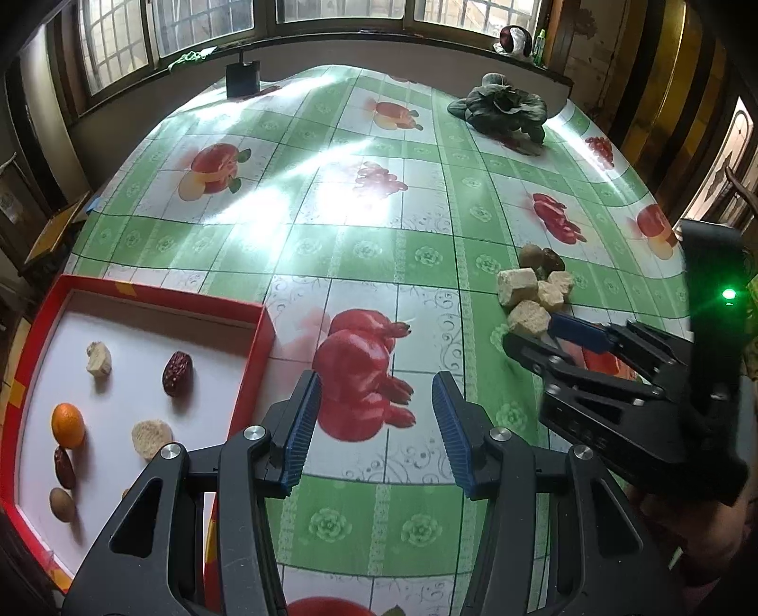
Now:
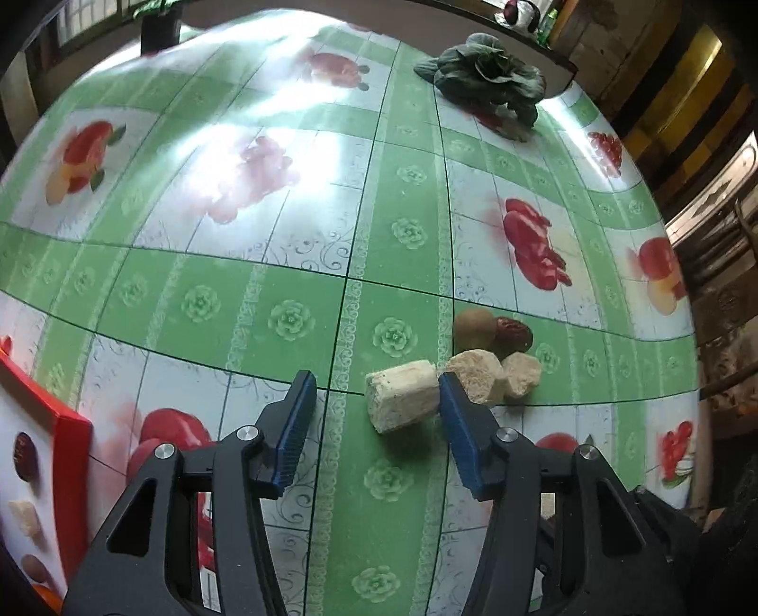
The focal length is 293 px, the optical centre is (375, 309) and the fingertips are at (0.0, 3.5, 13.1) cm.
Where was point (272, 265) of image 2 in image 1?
[408, 229]
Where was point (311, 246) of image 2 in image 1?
[427, 220]
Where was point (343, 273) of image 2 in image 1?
[450, 233]
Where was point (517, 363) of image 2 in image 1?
[556, 276]
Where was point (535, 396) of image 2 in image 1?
[576, 299]
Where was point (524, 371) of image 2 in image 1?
[562, 280]
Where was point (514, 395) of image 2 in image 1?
[561, 293]
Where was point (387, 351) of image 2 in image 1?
[486, 270]
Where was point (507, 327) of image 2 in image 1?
[549, 254]
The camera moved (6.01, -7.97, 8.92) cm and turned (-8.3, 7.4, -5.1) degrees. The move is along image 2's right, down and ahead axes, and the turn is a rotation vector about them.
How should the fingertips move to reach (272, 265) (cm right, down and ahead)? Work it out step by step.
In image 1: (408, 229)
Lens distortion: small
Corrected for the turn = (408, 229) rotated by (8.3, -7.4, 5.1) degrees = (380, 184)
Shift in x = 380 - 272 = 108 px
Pixels from centre = 380 - 375 = 5 px
Depth = (focal length × move right - pixels from centre × move ahead) / shift = (293 × 6.01 - 5 × 8.92) / 108 = (1760.93 - 44.6) / 108 = 1716.33 / 108 = 15.9 cm
Right of the camera ≈ -5.9 cm
Down from the camera ≈ -2.6 cm
From the fingertips = (right, down, depth) - fingertips = (-5.9, -2.6, 15.9) - (0.0, 3.5, 13.1) = (-5.9, -6.1, 2.8) cm
Would the fingertips close on that exact spot? no
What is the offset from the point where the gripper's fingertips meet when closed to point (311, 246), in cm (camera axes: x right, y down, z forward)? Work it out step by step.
In image 1: (427, 220)
Lens distortion: too large to triangulate
Depth by eye ≈ 15.9 cm
Right of the camera ≈ -3.6 cm
Down from the camera ≈ -3.6 cm
From the fingertips = (right, down, depth) - fingertips = (-3.6, -3.6, 15.9) - (0.0, 3.5, 13.1) = (-3.6, -7.1, 2.8) cm
Would the fingertips close on that exact spot? no
